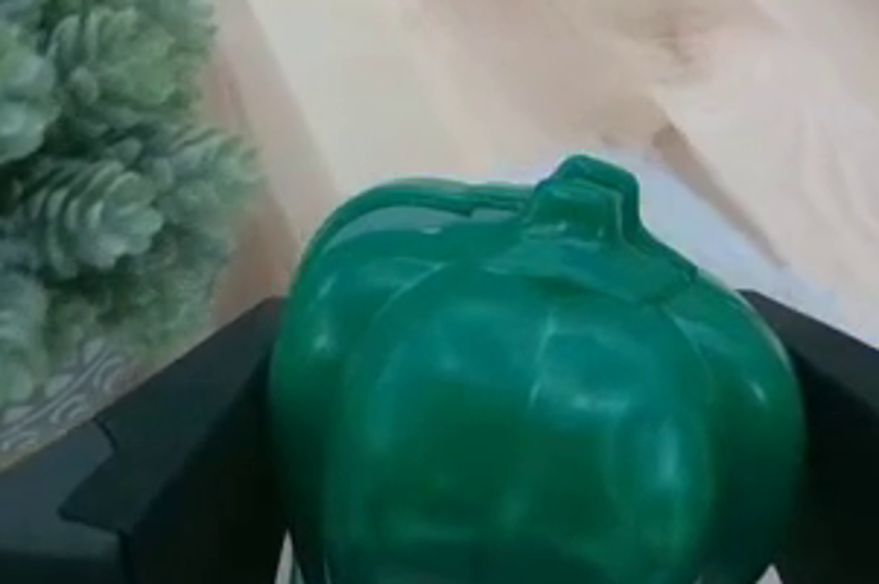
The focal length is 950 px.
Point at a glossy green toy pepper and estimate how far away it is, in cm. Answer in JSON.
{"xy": [538, 395], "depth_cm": 7.0}
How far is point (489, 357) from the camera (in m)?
0.072
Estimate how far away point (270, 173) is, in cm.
27.0
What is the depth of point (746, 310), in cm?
8.3
